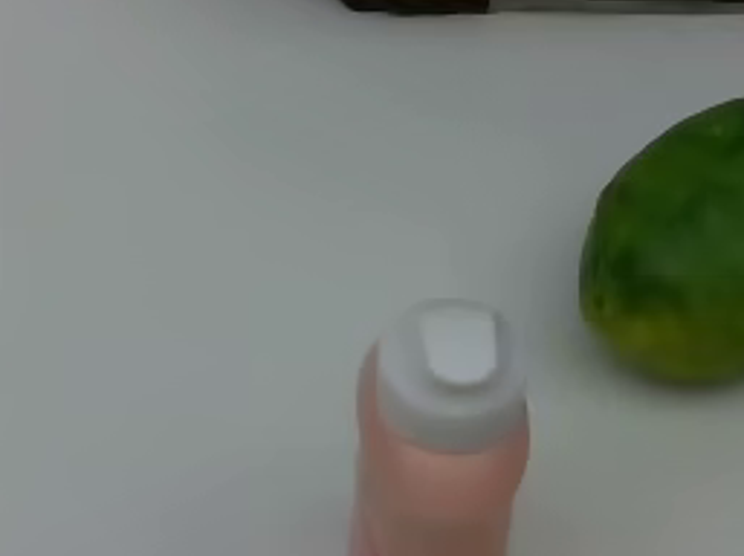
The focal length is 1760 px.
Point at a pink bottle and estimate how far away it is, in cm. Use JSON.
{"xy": [444, 438], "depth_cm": 31.8}
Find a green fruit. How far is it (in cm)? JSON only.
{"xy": [742, 236], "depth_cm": 40.9}
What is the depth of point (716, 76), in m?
0.528
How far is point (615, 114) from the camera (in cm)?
51.9
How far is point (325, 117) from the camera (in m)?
0.518
